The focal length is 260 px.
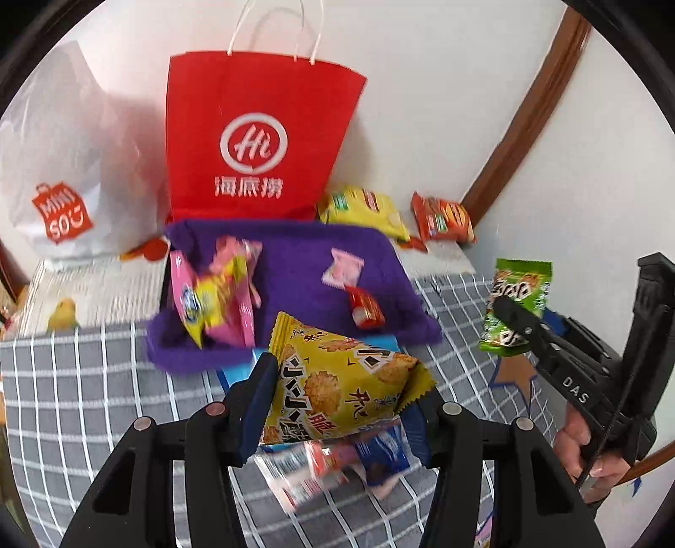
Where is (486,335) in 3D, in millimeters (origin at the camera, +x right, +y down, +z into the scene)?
(118, 32, 172)

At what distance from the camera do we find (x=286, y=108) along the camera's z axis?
9.46 inches

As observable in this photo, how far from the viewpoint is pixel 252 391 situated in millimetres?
81

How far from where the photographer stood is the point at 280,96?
0.739ft

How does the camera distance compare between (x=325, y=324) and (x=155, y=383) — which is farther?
(x=325, y=324)

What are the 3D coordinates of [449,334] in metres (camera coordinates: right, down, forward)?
(0.186, 0.067, 0.380)

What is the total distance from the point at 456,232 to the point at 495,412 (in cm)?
41.2

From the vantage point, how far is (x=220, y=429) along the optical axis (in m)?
0.065

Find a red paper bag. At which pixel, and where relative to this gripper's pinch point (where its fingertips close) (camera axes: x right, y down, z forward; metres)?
(257,139), offset (-0.091, -0.221, 0.136)

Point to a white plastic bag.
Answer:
[63, 177]

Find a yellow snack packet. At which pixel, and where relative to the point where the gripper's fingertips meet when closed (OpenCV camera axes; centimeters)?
(338, 380), offset (0.2, -0.3, -3.9)

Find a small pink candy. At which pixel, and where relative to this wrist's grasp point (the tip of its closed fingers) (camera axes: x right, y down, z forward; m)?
[343, 268], offset (0.015, -0.070, 0.243)

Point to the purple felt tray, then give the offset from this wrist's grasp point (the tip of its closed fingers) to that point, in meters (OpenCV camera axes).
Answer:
[295, 257], offset (-0.054, -0.087, 0.247)

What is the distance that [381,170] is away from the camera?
49.0 centimetres

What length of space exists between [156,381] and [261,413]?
218mm

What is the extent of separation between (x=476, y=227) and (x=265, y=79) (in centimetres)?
65.5

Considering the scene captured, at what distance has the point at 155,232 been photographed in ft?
1.051

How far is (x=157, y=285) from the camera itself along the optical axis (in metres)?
0.287

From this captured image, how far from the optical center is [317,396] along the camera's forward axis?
0.304ft

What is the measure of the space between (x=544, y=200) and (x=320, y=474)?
683mm

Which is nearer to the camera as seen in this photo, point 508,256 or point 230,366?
point 230,366
